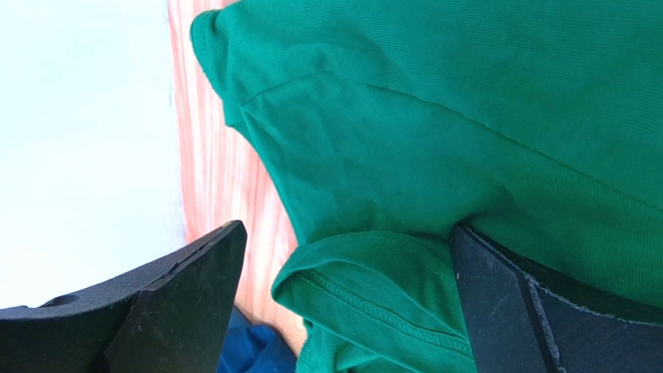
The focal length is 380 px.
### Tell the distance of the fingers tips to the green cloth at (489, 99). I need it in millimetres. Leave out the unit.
71

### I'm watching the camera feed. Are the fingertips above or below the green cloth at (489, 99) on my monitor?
below

